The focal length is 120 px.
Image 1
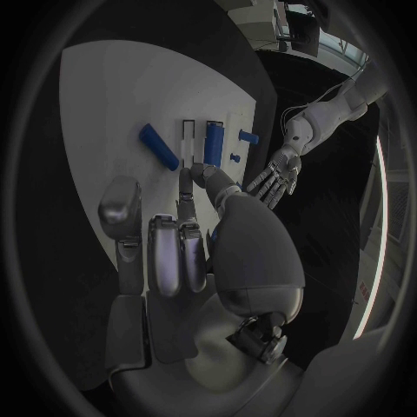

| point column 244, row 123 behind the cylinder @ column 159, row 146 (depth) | 14.7cm. |
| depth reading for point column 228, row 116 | 19.5cm. |
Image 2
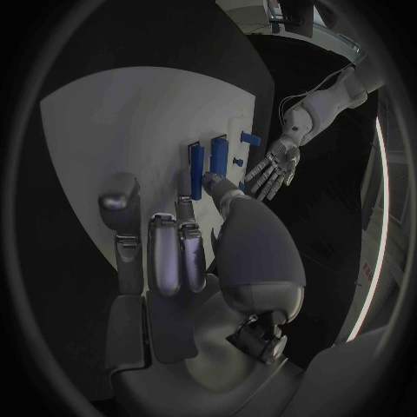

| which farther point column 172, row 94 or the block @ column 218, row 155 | The block @ column 218, row 155. |
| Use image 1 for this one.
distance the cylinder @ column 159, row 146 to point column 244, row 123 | 23.8cm. |
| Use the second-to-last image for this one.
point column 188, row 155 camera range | 14.7cm. |
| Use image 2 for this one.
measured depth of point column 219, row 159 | 16.3cm. |
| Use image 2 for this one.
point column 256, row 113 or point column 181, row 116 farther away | Point column 256, row 113. |
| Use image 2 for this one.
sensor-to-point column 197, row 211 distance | 20.9cm. |
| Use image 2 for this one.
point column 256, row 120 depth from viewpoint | 34.6cm. |
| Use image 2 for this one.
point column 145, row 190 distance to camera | 11.7cm. |
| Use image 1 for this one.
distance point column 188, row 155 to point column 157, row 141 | 5.1cm. |
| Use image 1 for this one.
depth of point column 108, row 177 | 8.7cm. |
